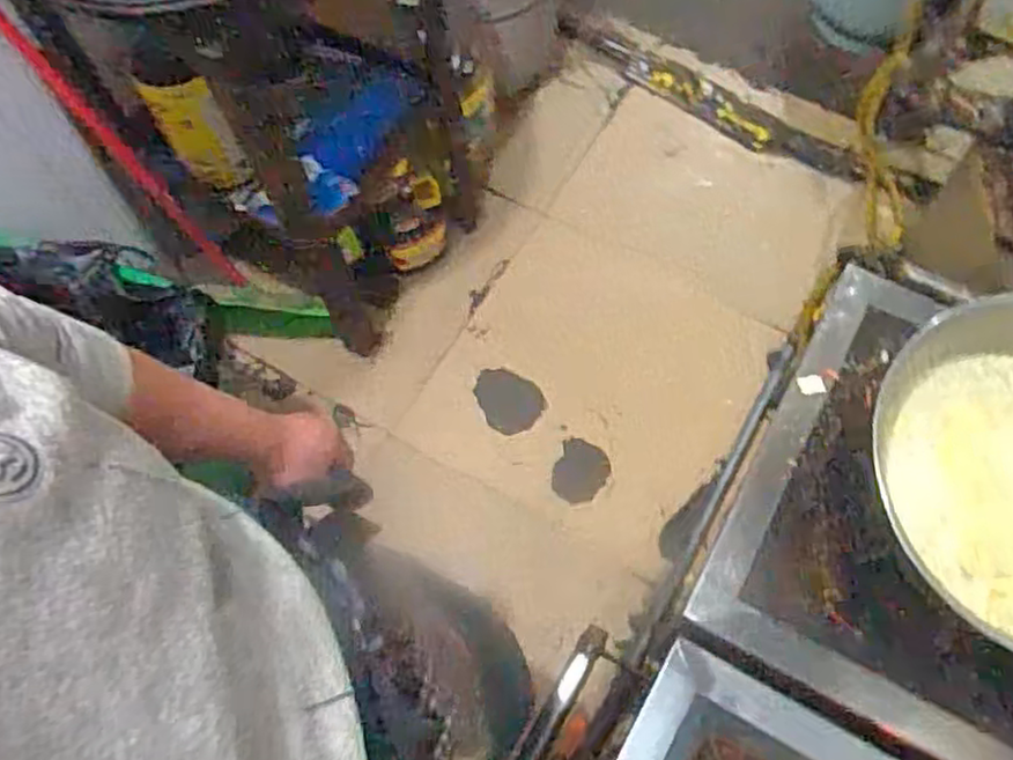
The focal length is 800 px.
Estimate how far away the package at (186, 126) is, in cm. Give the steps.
Endpoints: (135, 82), (249, 179)
True size ≈ 23.8 cm
Size in the image = √((249 − 135)² + (179 − 82)²) = 150 px
Distance = focal length × true size ÷ size in the image = 800 × 23.8 ÷ 150 = 126.9 cm
